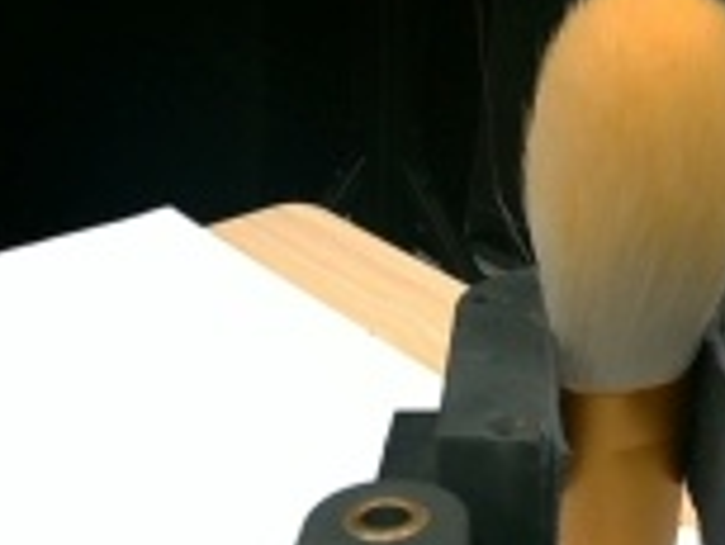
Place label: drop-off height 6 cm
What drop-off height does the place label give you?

6 cm

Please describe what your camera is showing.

A soft-bristled brush stands upright at the right beside dark gripper parts, with a white sheet on a wooden surface and a black background behind.

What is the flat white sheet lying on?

A light wooden surface

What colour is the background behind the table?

Black

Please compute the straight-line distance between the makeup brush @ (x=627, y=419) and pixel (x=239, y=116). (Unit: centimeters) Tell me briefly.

Best guess: 155.8 cm.

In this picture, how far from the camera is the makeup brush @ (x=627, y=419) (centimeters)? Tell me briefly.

Roughly 9.2 cm.

